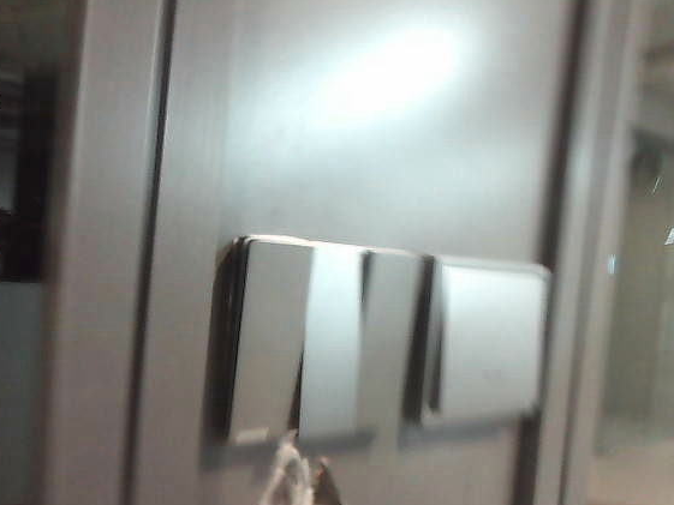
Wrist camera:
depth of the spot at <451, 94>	298 mm
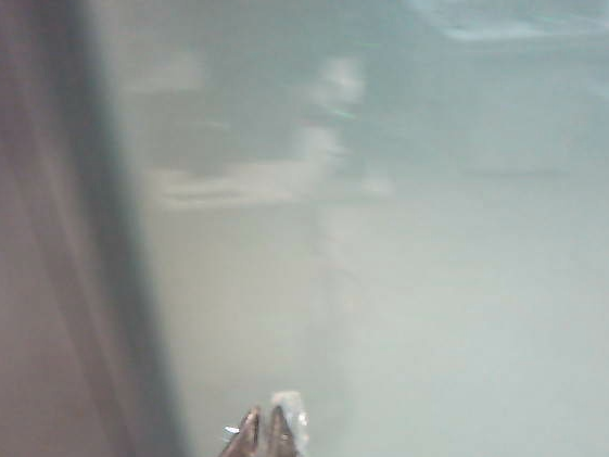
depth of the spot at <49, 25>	343 mm
